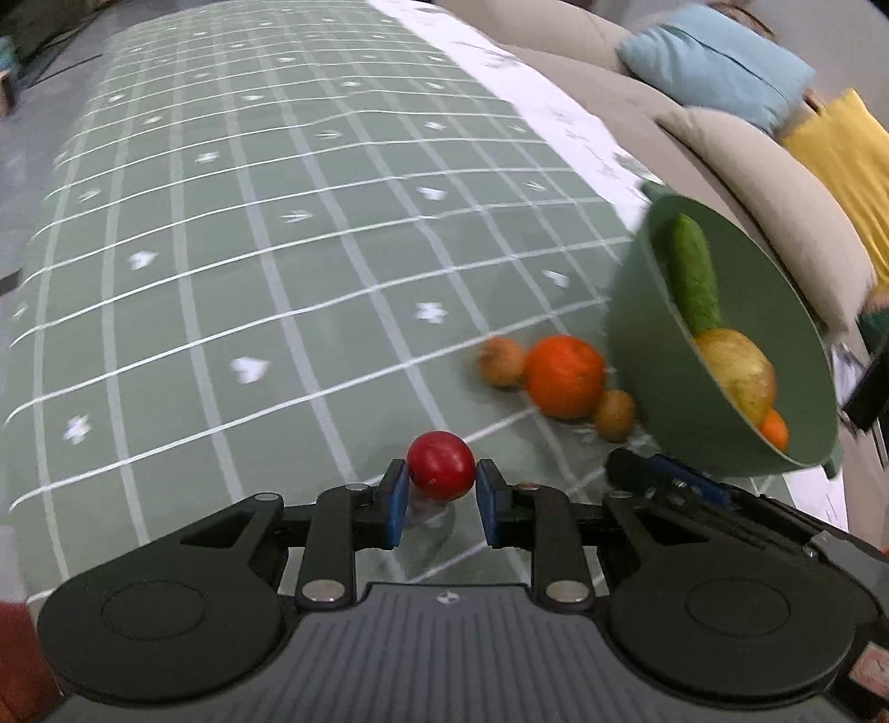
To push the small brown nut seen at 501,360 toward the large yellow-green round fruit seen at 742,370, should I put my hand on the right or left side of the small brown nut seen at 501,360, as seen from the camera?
left
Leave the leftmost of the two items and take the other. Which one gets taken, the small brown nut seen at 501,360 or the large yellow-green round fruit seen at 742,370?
the large yellow-green round fruit
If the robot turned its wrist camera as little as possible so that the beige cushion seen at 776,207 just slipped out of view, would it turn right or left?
left
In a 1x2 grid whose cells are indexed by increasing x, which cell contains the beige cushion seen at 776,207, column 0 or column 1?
column 1
